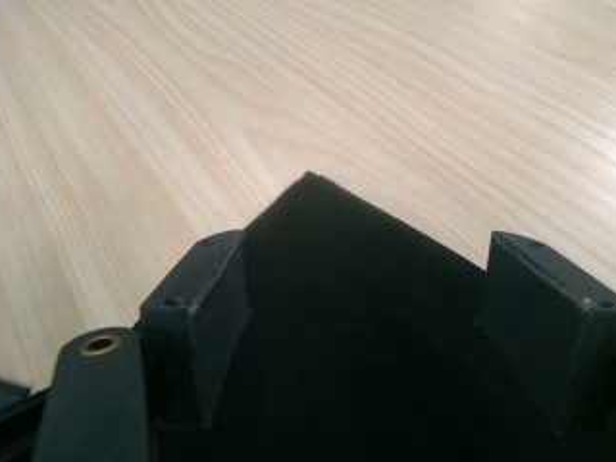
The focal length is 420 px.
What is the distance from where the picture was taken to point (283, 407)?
142 mm

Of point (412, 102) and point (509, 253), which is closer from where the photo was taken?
point (509, 253)

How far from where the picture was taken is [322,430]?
5.28 inches

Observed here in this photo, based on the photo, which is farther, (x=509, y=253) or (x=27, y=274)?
(x=27, y=274)

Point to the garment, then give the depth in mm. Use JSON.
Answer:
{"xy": [343, 318], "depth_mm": 165}

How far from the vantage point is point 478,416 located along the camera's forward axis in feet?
0.423

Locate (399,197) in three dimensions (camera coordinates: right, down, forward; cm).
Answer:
(4.3, -1.6, 19.2)

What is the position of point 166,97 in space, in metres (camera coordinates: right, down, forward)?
(-0.083, -0.079, 0.249)

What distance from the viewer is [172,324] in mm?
69

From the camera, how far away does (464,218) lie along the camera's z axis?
0.598ft

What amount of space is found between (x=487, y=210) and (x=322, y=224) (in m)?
0.074

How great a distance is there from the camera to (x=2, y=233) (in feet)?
0.681

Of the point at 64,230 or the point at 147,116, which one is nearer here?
the point at 64,230

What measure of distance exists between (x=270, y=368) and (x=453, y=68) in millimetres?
192

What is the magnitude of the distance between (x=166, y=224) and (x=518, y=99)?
7.55 inches

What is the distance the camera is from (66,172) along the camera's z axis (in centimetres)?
22.5

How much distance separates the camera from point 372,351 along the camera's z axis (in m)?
0.155

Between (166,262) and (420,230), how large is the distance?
0.371 ft
